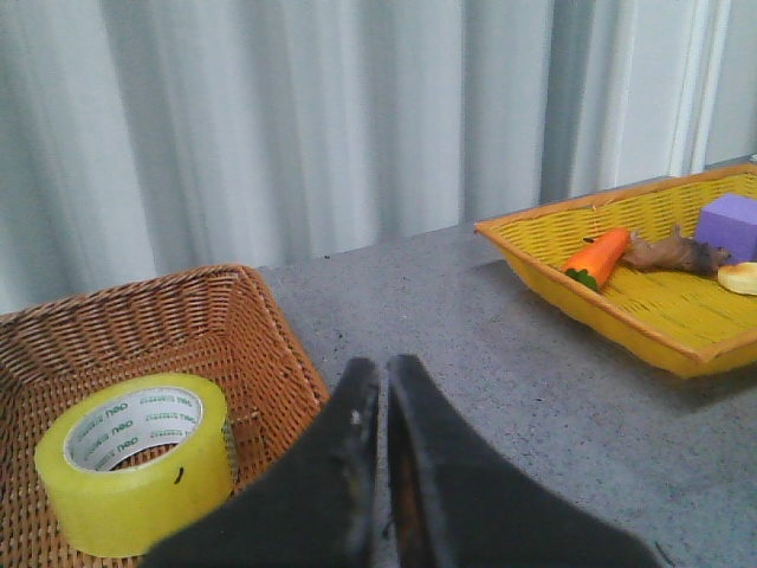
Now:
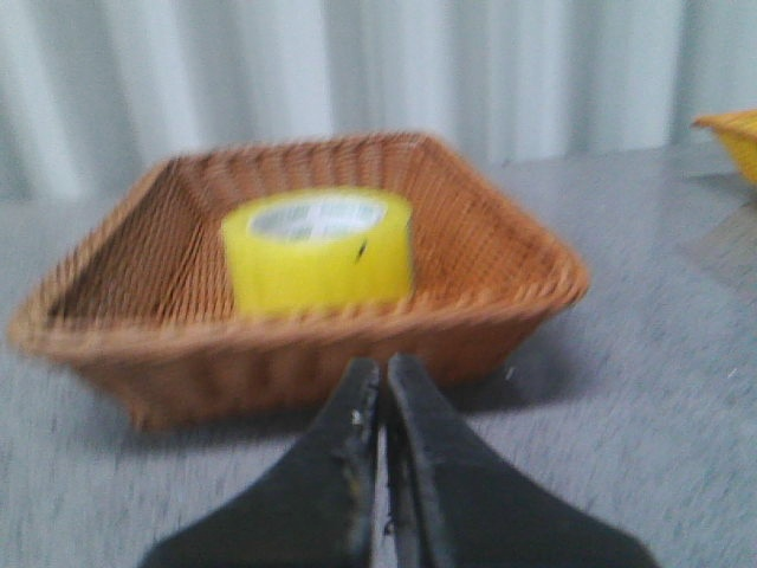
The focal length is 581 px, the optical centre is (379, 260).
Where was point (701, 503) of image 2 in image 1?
out of view
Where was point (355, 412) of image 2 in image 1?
on the gripper
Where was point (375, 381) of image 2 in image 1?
on the gripper
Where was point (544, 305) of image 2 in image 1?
hidden
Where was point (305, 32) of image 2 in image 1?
[112, 157]
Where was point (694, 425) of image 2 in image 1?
out of view
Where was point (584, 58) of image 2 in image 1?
[386, 159]
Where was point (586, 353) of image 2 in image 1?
hidden
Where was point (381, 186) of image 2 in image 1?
[207, 318]
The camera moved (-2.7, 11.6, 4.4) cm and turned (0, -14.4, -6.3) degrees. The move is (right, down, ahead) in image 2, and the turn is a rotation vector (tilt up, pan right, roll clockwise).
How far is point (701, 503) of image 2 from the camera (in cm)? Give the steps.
Match in image 1: out of view, so can't triangulate
Estimated depth ≈ 22.2 cm
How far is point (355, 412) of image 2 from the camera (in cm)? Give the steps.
Match in image 1: it moves with the camera, so can't triangulate
Estimated depth ≈ 8.7 cm
